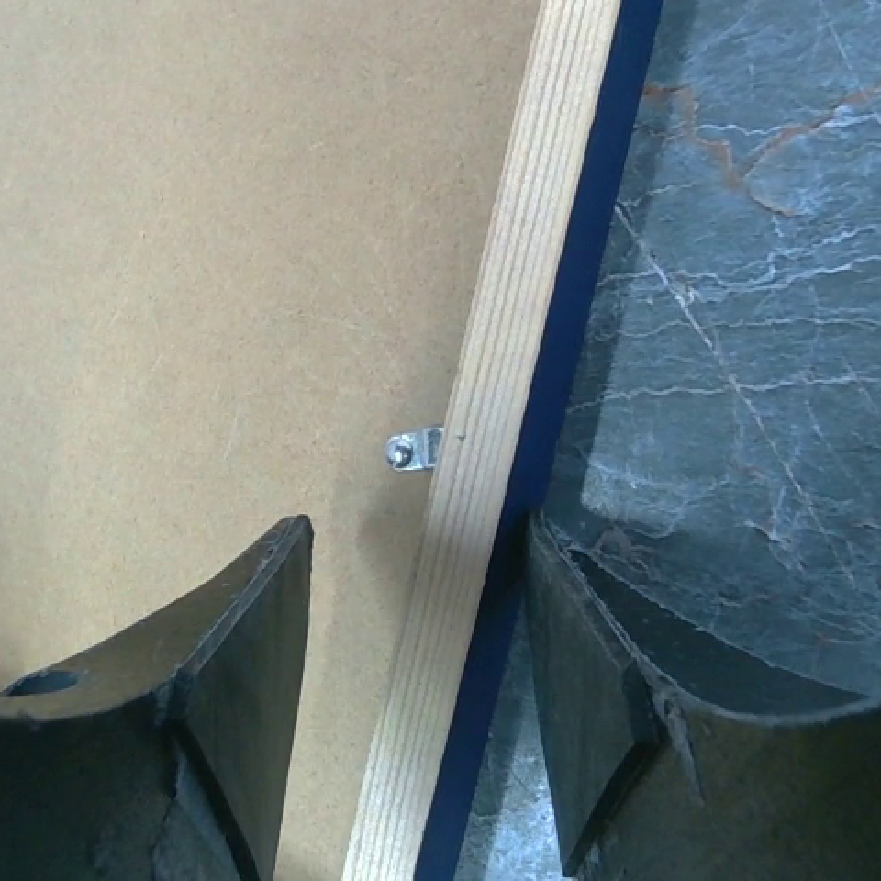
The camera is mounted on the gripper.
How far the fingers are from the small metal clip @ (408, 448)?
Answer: 0.8in
